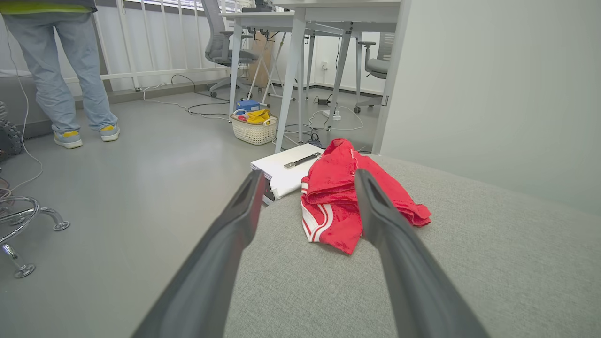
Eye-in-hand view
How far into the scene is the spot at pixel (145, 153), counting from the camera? about 1.358 metres
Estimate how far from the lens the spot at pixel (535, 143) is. about 0.566 metres
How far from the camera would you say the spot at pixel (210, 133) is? about 1.687 metres
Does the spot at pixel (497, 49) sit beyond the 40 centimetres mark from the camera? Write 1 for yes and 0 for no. 1
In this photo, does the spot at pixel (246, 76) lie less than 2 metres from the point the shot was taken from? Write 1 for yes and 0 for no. 0
